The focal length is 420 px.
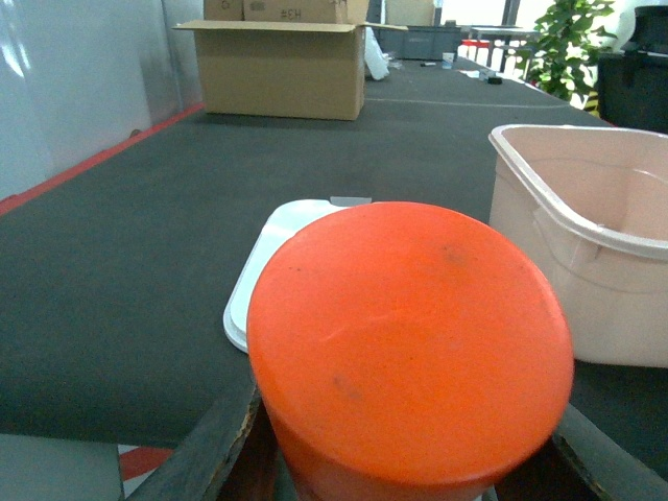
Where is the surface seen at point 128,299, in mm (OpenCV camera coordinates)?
(-241, 43, 473)

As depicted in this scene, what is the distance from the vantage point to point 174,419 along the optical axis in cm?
36.1

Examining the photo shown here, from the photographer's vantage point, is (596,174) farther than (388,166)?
No

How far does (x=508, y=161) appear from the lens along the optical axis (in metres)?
0.44

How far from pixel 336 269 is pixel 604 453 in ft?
0.17

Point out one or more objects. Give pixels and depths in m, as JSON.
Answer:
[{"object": "orange capacitor", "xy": [409, 350], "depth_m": 0.060}]

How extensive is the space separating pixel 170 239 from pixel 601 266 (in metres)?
0.52

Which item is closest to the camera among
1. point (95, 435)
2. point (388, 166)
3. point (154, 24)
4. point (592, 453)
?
point (592, 453)

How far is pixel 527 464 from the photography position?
0.07 meters

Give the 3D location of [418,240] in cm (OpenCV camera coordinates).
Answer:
(1.2, -0.3, 6.8)

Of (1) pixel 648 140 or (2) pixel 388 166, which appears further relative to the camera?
(2) pixel 388 166

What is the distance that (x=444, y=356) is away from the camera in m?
0.06

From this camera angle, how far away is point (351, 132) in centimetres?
112.0

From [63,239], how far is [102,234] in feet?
0.17

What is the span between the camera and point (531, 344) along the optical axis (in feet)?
0.20

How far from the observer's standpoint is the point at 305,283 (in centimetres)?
6.4

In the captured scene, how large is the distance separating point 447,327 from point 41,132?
968mm

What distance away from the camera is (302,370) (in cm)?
6.0
